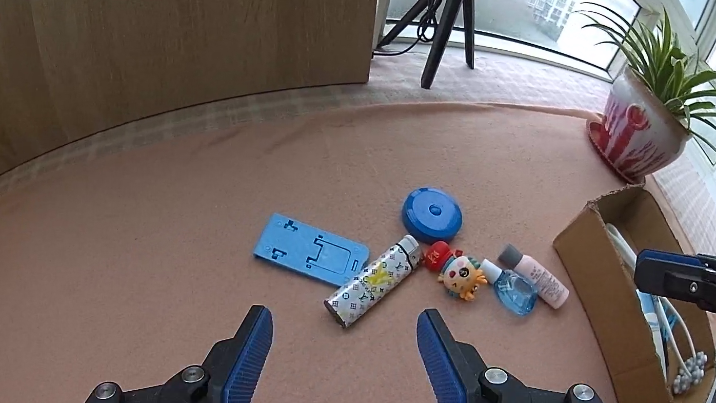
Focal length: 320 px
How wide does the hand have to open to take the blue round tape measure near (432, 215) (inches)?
1.9 inches
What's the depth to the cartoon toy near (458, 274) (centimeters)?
20.8 centimeters
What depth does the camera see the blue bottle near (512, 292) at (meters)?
0.214 meters
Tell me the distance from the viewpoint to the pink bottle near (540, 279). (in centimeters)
22.0 centimeters
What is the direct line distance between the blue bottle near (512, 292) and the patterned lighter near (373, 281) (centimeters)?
10.9 centimeters
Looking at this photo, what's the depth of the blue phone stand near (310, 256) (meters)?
0.219 meters
